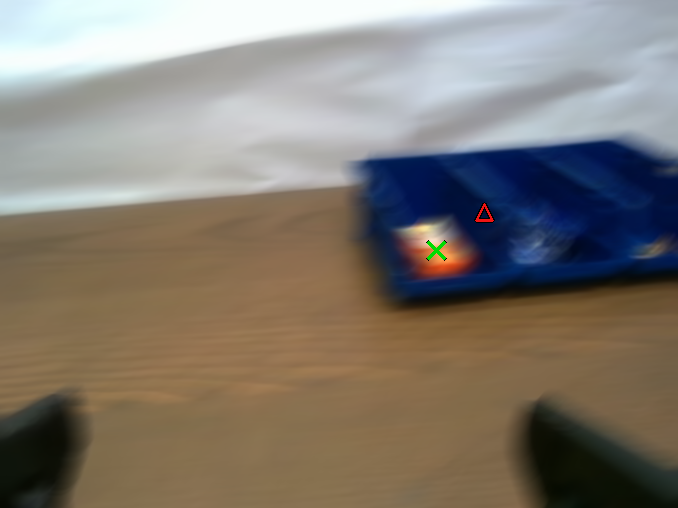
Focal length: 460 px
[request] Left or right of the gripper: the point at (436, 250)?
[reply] right
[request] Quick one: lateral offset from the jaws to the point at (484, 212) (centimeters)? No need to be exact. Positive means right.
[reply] 15
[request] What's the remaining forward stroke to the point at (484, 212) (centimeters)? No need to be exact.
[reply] 32
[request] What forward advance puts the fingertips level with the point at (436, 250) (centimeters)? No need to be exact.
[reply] 29
